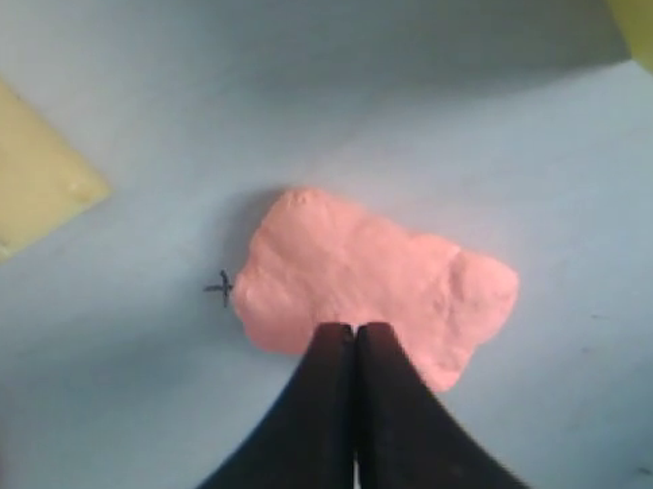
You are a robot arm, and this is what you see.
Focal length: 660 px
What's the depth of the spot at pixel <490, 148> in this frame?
13 centimeters
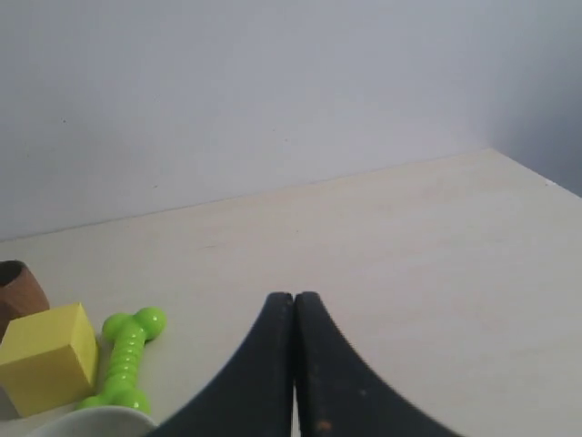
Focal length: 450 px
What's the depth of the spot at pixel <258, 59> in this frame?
61 centimeters
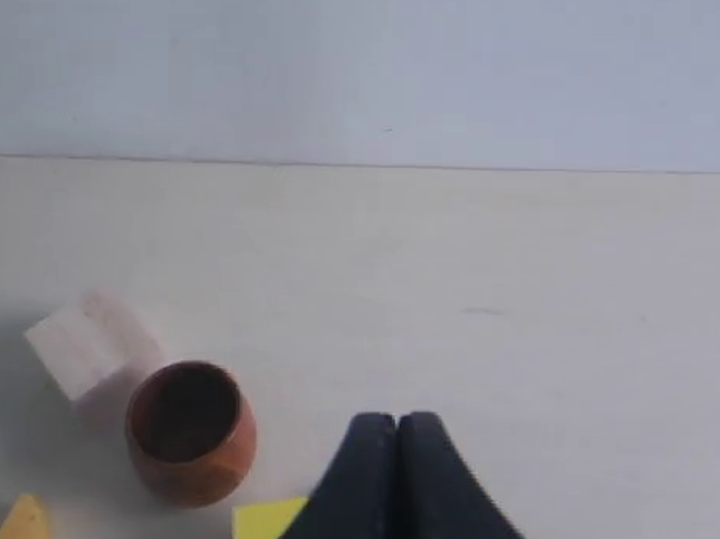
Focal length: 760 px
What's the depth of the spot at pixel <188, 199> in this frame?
62 centimeters
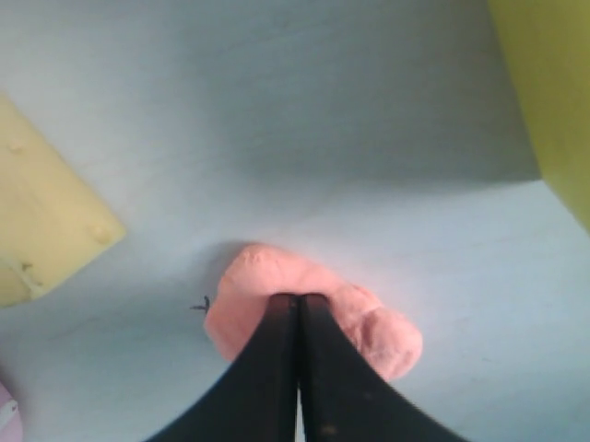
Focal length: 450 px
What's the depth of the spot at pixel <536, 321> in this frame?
12 centimeters
